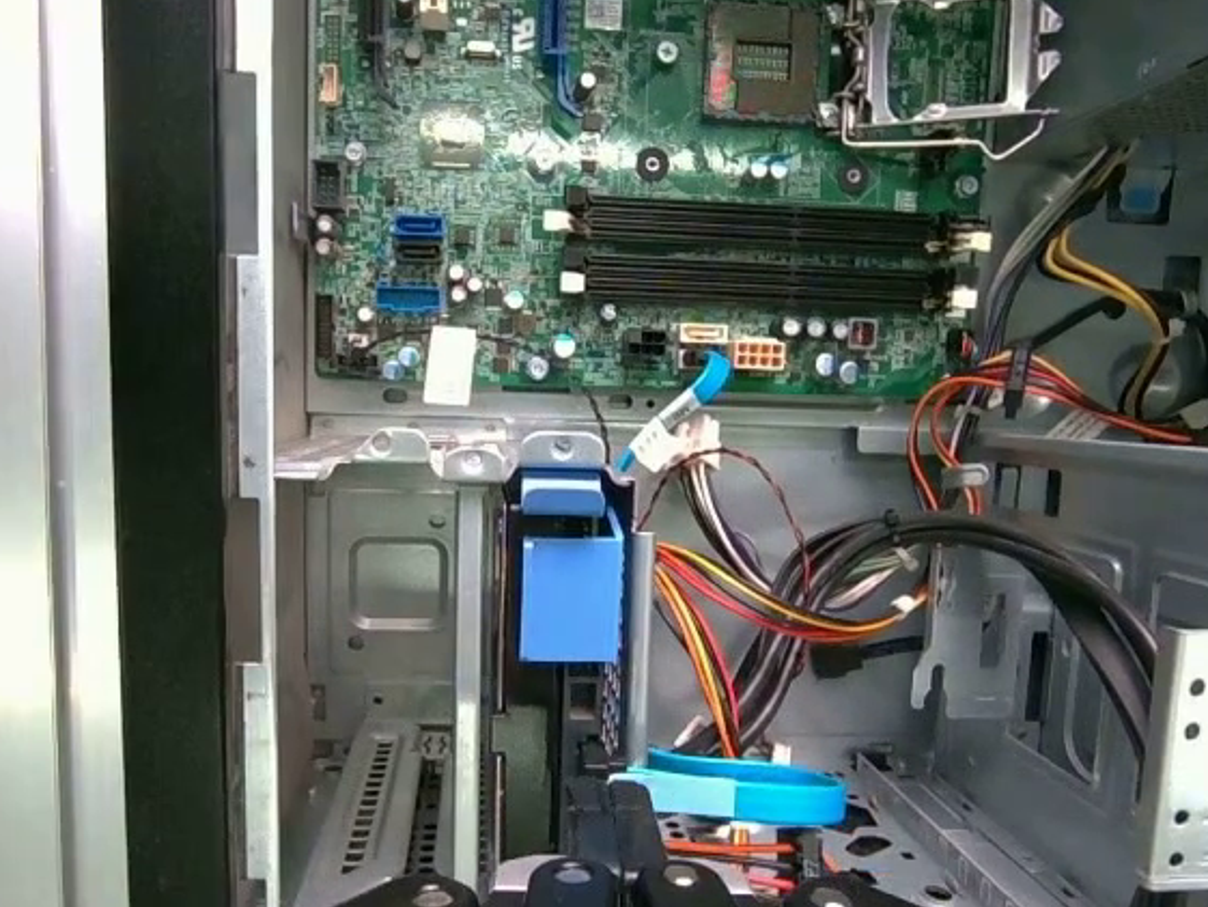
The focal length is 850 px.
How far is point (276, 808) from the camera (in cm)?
16.9
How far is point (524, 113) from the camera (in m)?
0.302
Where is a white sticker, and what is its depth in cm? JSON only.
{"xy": [451, 356], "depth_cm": 25.2}
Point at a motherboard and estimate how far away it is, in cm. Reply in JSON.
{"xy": [580, 162], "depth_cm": 30.5}
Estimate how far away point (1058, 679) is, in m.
0.335
